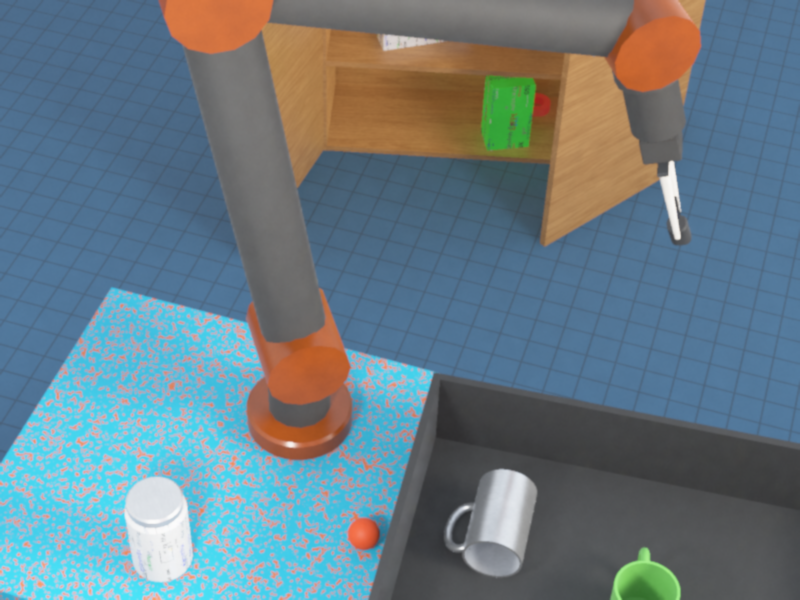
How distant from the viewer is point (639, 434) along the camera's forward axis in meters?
1.949

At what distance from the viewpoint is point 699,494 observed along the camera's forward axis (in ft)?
6.547

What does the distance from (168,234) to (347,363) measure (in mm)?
1349

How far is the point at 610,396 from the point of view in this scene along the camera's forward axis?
2.925 m

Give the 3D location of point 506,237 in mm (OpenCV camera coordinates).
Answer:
(219, -128, 3210)

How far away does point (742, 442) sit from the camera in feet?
6.285

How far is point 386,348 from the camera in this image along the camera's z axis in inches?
117.76

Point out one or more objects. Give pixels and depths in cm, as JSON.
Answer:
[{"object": "jar", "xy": [158, 529], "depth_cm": 180.7}, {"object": "mug", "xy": [496, 524], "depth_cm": 186.6}]

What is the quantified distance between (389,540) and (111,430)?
45.5 centimetres

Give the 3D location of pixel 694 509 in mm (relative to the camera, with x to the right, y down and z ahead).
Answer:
(373, 265, 1979)

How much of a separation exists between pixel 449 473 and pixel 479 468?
0.131 ft

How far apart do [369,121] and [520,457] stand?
1541 millimetres

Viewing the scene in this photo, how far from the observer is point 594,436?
197.2cm

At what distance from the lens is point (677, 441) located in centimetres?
194.2

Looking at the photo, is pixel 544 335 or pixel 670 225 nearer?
pixel 670 225

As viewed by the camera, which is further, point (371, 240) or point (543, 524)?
point (371, 240)

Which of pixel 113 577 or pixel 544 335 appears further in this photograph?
pixel 544 335

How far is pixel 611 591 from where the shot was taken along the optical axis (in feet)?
6.205
